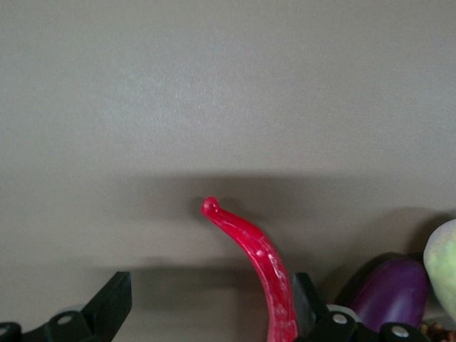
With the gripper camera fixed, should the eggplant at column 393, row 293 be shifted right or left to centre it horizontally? left
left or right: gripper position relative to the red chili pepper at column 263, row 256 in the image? left
